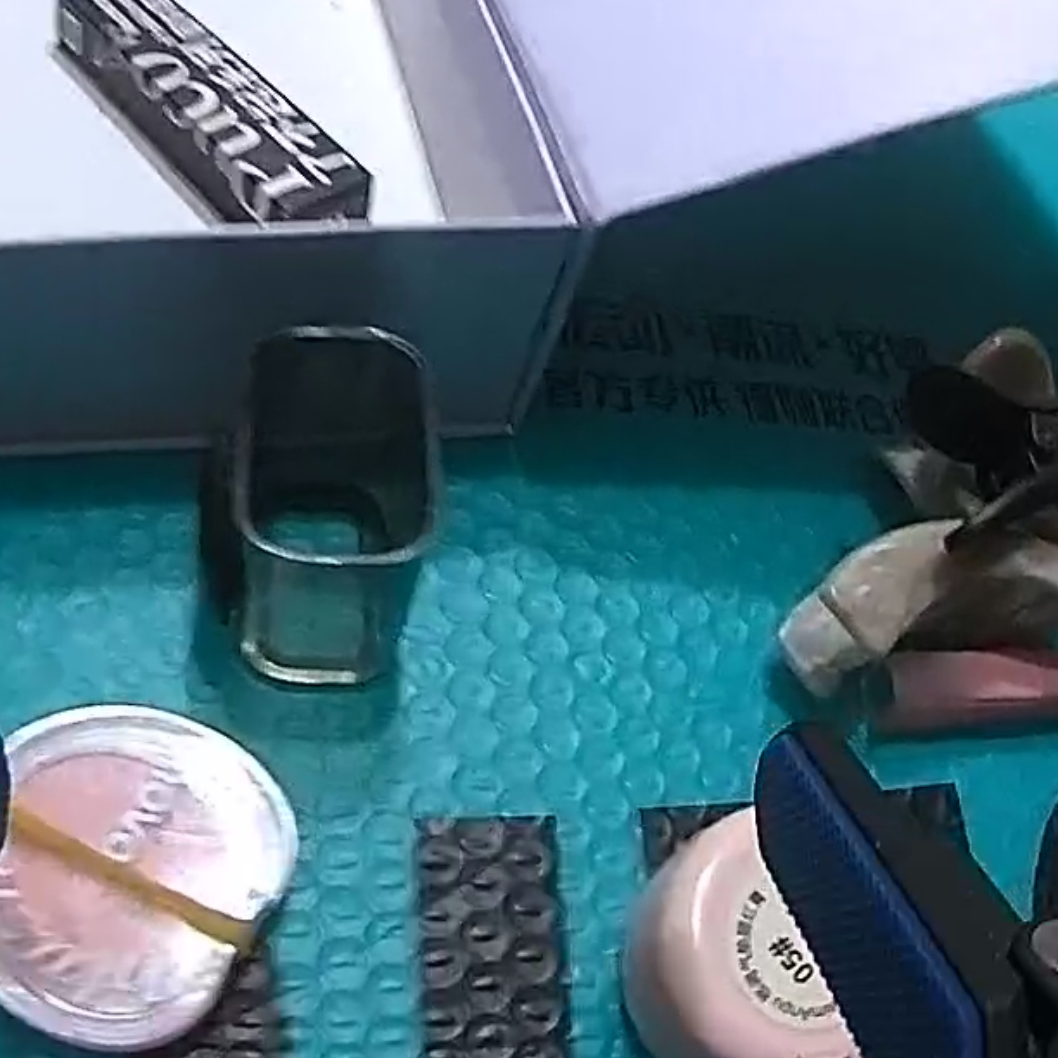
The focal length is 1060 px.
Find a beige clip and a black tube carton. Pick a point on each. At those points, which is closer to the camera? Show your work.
Beige clip: at (949, 586), depth ~ 17.1 cm
Black tube carton: at (215, 102), depth ~ 24.4 cm
Depths: 17.1 < 24.4
Answer: beige clip
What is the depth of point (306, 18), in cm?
30.8
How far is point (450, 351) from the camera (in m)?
0.199
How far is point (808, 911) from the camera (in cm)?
9.4
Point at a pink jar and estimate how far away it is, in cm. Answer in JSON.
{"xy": [742, 967], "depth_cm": 13.7}
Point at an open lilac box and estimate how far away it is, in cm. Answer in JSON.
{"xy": [33, 344], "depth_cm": 17.9}
